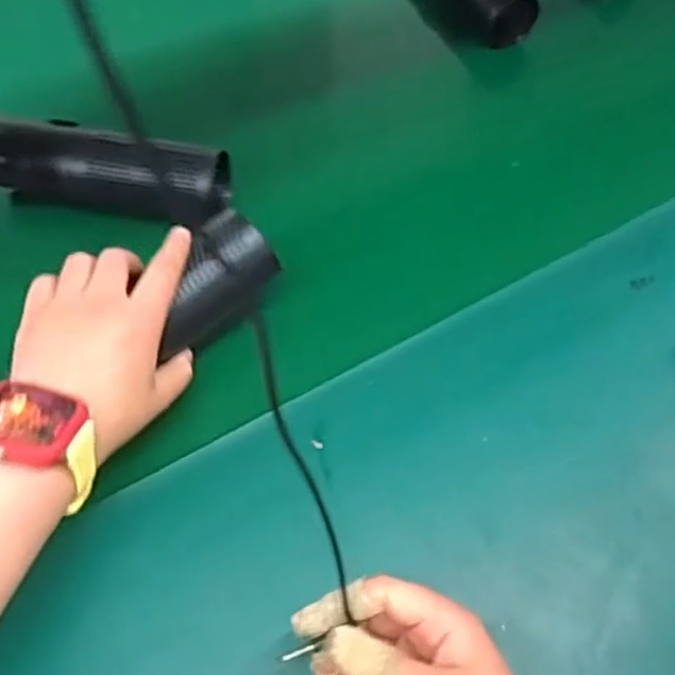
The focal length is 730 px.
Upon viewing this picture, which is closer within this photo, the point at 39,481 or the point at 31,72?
the point at 39,481

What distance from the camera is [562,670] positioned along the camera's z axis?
402 mm

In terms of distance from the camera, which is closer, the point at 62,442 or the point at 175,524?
the point at 62,442

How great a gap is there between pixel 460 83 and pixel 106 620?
59.8 centimetres

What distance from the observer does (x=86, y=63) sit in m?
0.795

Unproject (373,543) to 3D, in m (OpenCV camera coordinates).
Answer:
(0.024, 0.124, 0.443)

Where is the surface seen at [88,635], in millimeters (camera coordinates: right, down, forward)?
(-129, 158, 414)

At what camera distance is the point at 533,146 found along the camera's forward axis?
726 millimetres

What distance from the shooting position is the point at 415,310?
2.673ft

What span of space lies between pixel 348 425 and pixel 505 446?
10.3cm

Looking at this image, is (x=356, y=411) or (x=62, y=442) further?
(x=356, y=411)

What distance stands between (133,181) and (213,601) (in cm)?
29.1

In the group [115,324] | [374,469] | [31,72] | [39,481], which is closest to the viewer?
[39,481]

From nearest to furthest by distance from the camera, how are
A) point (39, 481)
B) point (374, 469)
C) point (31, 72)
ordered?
point (39, 481), point (374, 469), point (31, 72)

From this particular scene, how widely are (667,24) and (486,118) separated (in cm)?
23.5

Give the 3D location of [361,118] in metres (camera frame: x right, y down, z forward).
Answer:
(0.031, -0.246, 0.813)

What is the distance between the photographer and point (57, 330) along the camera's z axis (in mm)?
411

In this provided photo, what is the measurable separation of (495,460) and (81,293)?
10.45 inches

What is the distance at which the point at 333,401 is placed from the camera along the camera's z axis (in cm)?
47.8

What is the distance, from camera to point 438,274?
0.799 m

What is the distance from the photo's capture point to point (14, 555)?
340 mm

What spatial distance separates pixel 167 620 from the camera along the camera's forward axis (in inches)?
16.38
